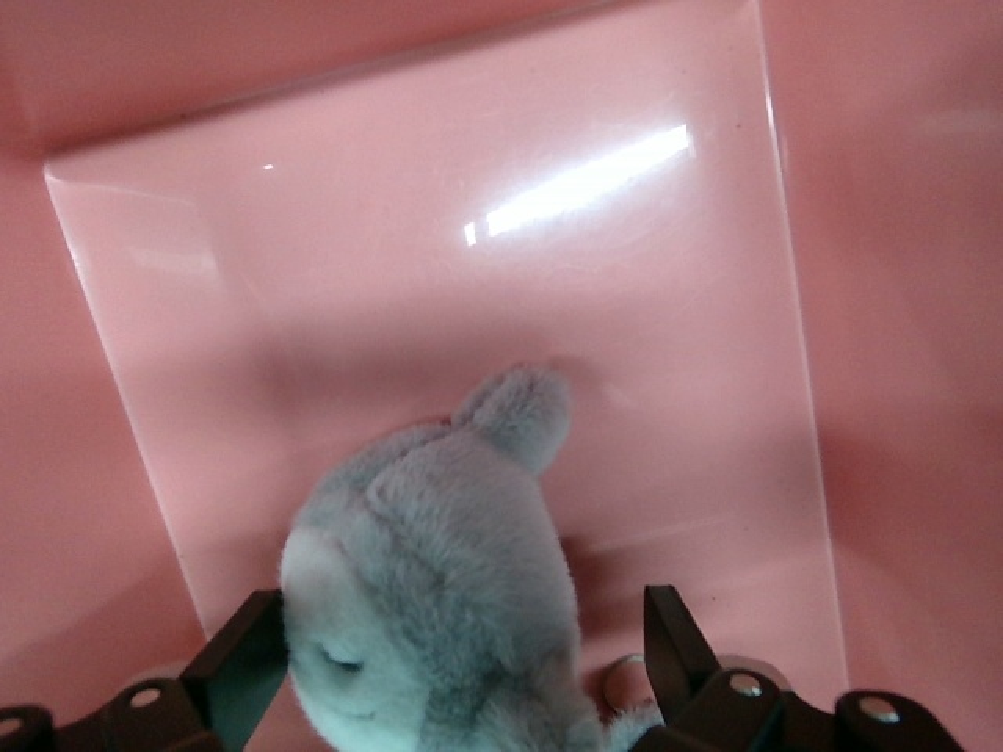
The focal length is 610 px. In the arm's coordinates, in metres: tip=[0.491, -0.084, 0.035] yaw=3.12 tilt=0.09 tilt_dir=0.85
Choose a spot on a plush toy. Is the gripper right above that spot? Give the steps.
Plush toy: at (431, 611)
Going straight down, the gripper lands at: (465, 599)
Error right in the image ≈ -0.002 m
Error up in the image ≈ 0.017 m
Image right, in the arm's axes = (cos(yaw), sin(yaw)) = (cos(3.12), sin(3.12)) = (-1.000, 0.022)
Image up, in the arm's axes = (-sin(yaw), cos(yaw)) = (-0.022, -1.000)
Move = error right × image right + error up × image up = -0.002 × (-1.000, 0.022) + 0.017 × (-0.022, -1.000) = (0.002, -0.017) m
Target = tip + move = (0.491, -0.084) + (0.002, -0.017) = (0.493, -0.101) m
Distance to move = √(0.002² + (-0.017)²) = 0.017 m
Lined up (within 0.02 m)? 0.017 < 0.02, so yes
